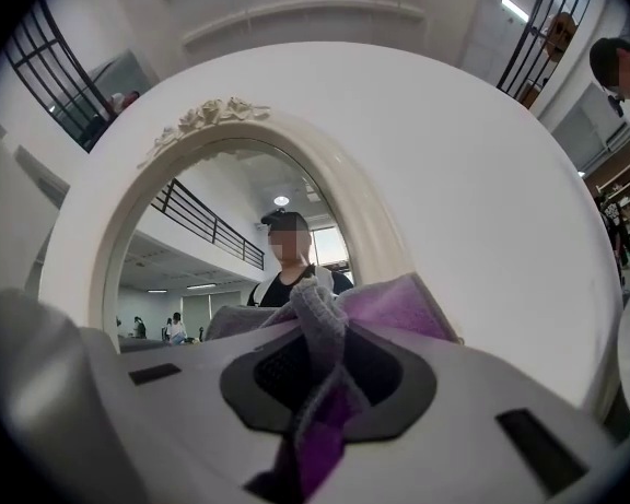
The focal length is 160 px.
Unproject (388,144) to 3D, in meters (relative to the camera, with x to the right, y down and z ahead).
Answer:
(0.085, -0.125, 0.159)

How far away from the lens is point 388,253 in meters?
0.126

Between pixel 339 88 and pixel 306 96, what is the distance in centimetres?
6.3

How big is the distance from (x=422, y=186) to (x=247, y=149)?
29.6 centimetres

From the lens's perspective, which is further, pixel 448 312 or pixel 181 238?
pixel 181 238

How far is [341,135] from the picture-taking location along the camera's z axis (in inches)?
6.82

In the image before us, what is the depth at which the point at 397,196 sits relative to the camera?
14.0cm

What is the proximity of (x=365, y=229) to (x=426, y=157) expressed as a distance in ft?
0.396

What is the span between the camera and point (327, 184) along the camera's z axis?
157 millimetres

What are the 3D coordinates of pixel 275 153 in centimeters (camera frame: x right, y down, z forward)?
(-6.7, -15.8, 24.0)

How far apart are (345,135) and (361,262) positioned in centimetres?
15.8

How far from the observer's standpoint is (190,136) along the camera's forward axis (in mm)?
235

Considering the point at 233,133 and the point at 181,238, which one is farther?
the point at 181,238

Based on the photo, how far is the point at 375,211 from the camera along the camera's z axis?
5.43 inches

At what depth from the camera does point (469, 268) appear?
110mm

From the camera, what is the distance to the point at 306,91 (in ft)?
0.705

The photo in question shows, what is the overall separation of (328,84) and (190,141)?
28.2cm

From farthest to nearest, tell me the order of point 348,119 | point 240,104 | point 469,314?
point 240,104 > point 348,119 > point 469,314

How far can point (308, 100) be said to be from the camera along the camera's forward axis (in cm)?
20.5

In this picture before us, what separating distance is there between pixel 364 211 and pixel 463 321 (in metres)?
0.127

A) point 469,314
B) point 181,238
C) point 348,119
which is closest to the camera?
point 469,314

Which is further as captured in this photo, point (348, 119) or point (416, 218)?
point (348, 119)

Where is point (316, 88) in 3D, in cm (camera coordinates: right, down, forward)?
(-0.4, -29.0, 21.6)
